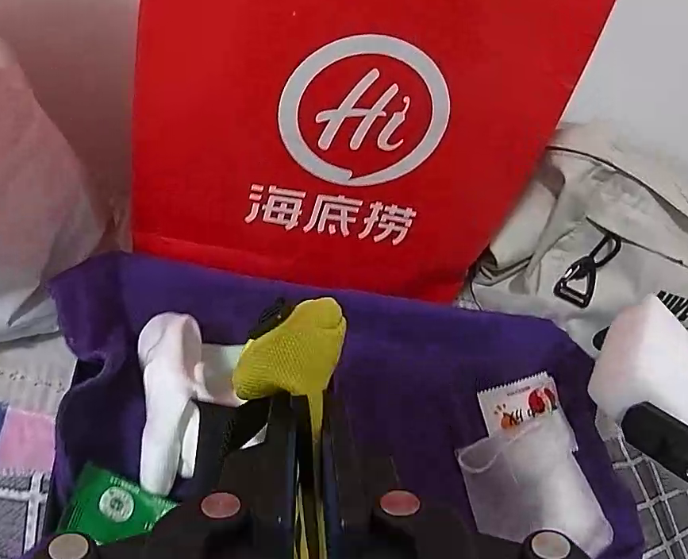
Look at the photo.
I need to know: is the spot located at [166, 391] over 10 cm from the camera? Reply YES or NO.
YES
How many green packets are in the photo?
There is one green packet.
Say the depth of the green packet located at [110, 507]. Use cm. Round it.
19 cm
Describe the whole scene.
A dark gripper is holding a fabric item above a purple cloth that has several small items on it, including white fabric pieces and packets. A large bag with a round "Hi" logo and Chinese characters stands behind the cloth. A pale fabric item with a black clip lies to the right.
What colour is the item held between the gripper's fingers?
Yellow
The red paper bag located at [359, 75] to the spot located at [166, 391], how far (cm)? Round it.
17 cm
